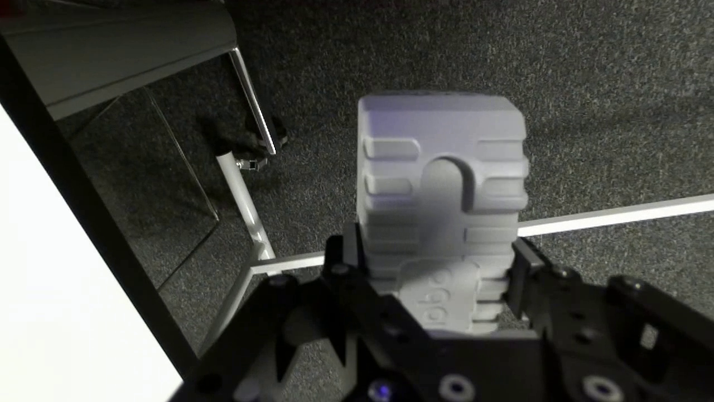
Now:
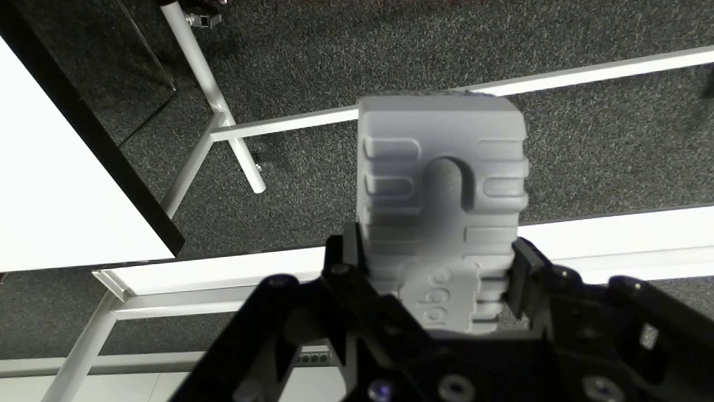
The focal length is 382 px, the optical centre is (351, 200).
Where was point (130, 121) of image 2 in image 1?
[172, 246]
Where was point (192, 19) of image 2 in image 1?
[241, 163]
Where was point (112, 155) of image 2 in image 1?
[190, 363]
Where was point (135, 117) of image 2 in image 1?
[177, 243]
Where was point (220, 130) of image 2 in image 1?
[260, 264]
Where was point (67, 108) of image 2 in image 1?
[160, 331]
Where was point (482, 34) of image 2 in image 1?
hidden
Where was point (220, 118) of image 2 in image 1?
[259, 248]
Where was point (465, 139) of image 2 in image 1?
moved
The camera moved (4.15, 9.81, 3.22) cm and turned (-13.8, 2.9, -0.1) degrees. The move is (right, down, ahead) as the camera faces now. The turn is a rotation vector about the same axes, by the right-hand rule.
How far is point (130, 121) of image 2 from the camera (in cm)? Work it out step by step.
Same point in image 1: (172, 246)
Lens distortion: small
Without the rotation = (172, 246) rotated by (13.8, -2.9, 0.1) degrees = (148, 153)
Parallax in y = 153 − 121 = 32 px
Pixels from centre = 153 − 200 = -47 px
Depth = (focal length × move down − pixels from centre × move ahead) ÷ parallax = (382 × 9.81 − (-47) × 3.22) ÷ 32 = (3747.42 − (-151.34)) ÷ 32 = 3898.76 ÷ 32 = 121.8 cm
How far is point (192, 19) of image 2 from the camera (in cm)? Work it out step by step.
Same point in image 1: (241, 163)
Lens distortion: small
Without the rotation = (241, 163) rotated by (13.8, -2.9, 0.1) degrees = (213, 64)
Parallax in y = 64 − 19 = 45 px
Pixels from centre = 64 − 200 = -136 px
Depth = (focal length × move down − pixels from centre × move ahead) ÷ parallax = (382 × 9.81 − (-136) × 3.22) ÷ 45 = (3747.42 − (-437.92)) ÷ 45 = 4185.34 ÷ 45 = 93.0 cm
